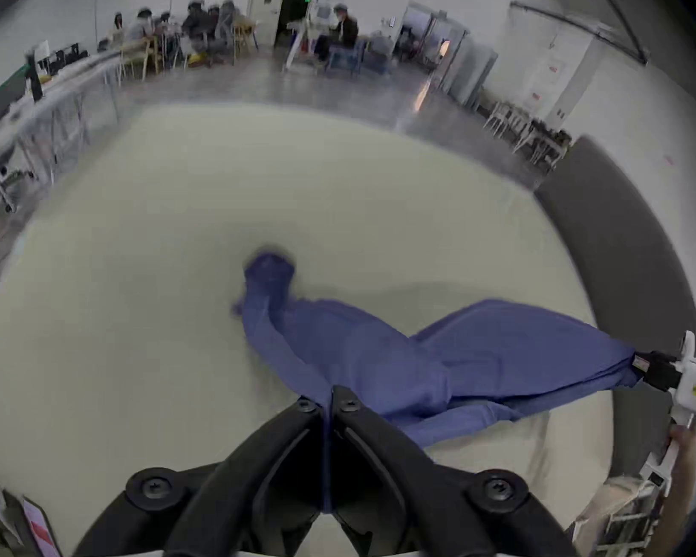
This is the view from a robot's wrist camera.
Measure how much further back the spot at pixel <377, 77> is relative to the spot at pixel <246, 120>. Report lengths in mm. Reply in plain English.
The spot at pixel <377, 77> is 3065mm farther back.
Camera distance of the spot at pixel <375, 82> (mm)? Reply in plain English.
Its depth is about 3375mm.
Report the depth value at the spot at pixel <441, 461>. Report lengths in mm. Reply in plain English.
Estimated at 288mm.
